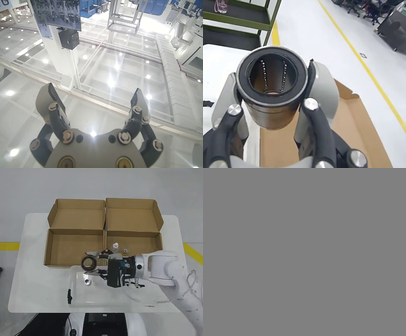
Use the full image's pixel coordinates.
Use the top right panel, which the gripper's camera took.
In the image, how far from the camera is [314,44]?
2.022 metres

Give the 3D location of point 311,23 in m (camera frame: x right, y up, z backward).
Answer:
(0.116, 1.011, -2.400)

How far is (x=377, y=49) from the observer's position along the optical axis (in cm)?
279.5

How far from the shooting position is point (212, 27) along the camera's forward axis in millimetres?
1159

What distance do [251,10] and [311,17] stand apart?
1.631m

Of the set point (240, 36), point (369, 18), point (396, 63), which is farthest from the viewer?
point (369, 18)

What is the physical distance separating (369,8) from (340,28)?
4.984 ft

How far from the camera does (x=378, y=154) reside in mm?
540

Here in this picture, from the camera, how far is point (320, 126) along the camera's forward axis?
8.1 centimetres

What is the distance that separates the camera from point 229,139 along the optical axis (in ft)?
0.227

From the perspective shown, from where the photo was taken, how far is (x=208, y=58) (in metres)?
0.489

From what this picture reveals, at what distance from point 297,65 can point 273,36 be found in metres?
1.776

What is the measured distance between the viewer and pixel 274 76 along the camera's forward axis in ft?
0.425

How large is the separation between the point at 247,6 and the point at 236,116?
135.5 centimetres

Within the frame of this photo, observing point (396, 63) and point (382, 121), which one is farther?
point (396, 63)

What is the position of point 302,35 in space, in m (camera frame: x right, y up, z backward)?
(-0.032, 0.700, -2.050)

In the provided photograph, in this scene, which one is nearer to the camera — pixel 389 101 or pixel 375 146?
pixel 375 146
